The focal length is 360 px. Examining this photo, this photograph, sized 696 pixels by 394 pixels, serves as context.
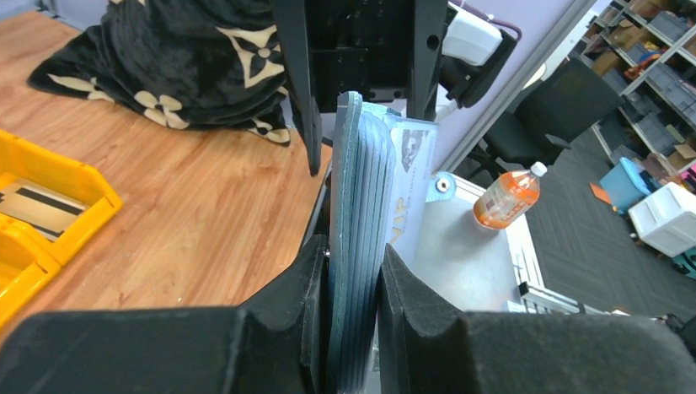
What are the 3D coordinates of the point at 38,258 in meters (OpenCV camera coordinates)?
(-0.370, 0.074, 0.440)

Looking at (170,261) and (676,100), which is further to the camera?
(676,100)

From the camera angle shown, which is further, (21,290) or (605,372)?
(21,290)

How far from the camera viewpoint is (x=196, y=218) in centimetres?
61.8

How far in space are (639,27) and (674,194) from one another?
3216 millimetres

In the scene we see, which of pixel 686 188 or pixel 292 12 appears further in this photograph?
pixel 686 188

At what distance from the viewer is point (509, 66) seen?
2.504ft

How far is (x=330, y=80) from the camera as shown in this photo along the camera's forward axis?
242mm

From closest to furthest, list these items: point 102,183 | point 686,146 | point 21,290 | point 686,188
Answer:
1. point 21,290
2. point 102,183
3. point 686,188
4. point 686,146

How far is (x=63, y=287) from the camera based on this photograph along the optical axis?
0.475m

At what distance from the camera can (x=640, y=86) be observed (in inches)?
174.48

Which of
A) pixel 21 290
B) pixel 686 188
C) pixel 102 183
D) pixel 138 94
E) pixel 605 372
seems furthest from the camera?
pixel 686 188

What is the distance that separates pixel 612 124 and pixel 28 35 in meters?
5.639

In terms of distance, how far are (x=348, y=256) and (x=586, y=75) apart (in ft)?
9.217

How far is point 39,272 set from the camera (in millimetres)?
442

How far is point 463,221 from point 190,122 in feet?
2.181

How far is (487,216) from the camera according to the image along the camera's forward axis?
0.909 metres

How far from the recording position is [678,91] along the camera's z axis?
386.6 cm

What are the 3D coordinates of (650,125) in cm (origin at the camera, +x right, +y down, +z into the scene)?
(352.0, -83.5, 409.8)

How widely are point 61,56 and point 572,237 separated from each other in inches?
124.99

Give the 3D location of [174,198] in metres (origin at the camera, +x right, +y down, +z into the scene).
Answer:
(-0.296, 0.003, 0.626)

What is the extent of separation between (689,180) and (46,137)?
4681mm

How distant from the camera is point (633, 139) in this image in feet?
13.923
